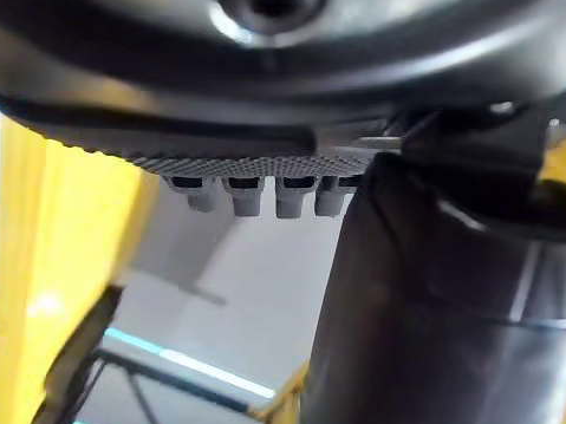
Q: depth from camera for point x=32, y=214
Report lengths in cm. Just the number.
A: 33.6
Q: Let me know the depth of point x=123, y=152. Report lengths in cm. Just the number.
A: 6.7
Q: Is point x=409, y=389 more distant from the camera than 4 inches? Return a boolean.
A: false
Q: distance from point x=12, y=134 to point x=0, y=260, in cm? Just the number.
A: 16.8
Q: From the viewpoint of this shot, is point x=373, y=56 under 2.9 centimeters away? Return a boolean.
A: false
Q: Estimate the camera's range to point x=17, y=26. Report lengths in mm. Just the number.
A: 42
